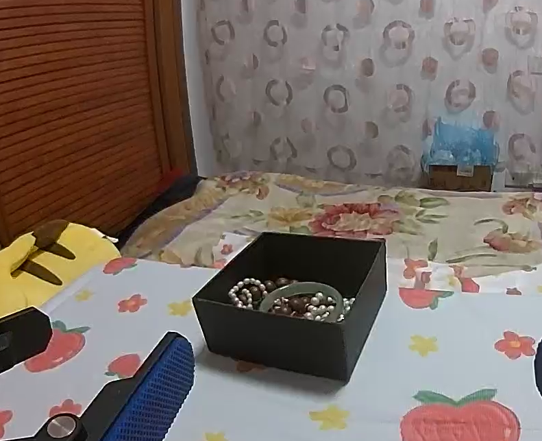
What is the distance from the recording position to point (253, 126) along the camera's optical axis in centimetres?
236.7

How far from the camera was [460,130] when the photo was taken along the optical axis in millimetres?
1914

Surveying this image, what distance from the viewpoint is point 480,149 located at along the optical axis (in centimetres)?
183.7

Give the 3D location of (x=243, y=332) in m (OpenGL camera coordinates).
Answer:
(-0.023, -0.087, -0.322)

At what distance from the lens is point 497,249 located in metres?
0.983

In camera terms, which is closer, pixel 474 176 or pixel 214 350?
pixel 214 350

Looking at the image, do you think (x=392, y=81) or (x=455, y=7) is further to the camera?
(x=392, y=81)

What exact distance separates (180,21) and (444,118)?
62.24 inches

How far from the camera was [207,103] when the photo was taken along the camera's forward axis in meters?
2.426

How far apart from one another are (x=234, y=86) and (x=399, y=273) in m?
1.747

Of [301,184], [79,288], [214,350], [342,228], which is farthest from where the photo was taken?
[301,184]

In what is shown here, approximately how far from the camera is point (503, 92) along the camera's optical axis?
177.6 cm

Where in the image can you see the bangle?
(305,293)

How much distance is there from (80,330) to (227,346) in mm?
184

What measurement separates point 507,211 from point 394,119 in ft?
3.376

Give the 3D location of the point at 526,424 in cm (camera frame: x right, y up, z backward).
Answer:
(16.2, -13.9, -21.9)

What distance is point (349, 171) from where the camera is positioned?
2245 mm

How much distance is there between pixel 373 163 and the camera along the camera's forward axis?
218.1 cm
